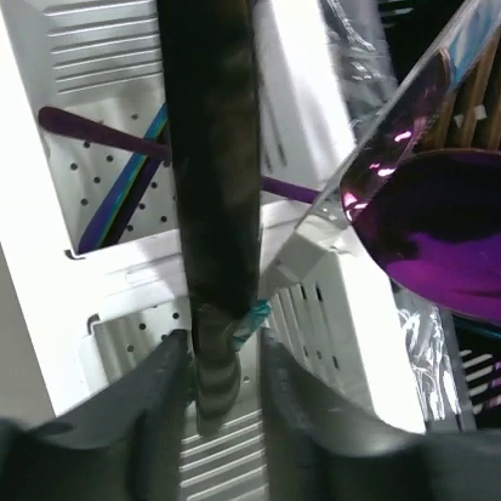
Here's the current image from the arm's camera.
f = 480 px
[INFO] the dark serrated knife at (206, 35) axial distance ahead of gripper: 5 millimetres
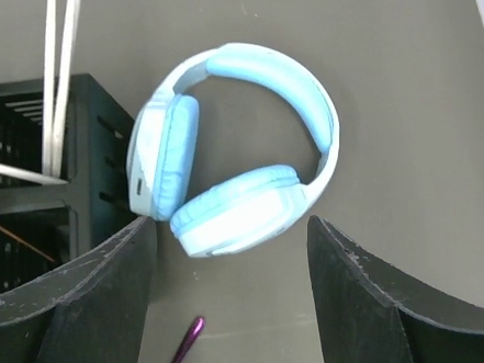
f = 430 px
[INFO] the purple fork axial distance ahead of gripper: 65 millimetres
